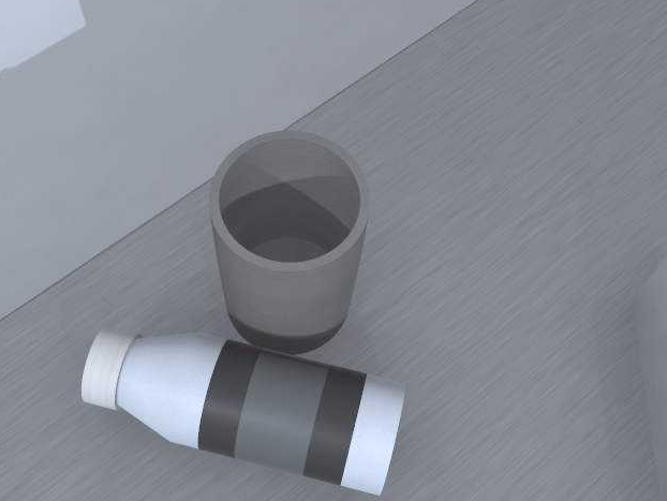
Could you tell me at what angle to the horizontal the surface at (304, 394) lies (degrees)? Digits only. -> 5
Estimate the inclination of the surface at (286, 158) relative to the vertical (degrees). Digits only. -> 0
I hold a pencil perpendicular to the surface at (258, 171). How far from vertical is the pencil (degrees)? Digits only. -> 90
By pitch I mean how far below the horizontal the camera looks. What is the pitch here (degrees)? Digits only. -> 64
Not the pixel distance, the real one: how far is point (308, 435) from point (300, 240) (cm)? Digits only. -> 9.7
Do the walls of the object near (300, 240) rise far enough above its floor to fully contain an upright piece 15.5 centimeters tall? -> No.
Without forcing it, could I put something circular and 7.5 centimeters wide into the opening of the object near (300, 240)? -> No.
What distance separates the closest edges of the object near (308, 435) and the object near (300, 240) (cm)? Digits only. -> 0.7
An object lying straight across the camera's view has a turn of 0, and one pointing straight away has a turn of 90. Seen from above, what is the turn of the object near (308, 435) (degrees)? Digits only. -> 14
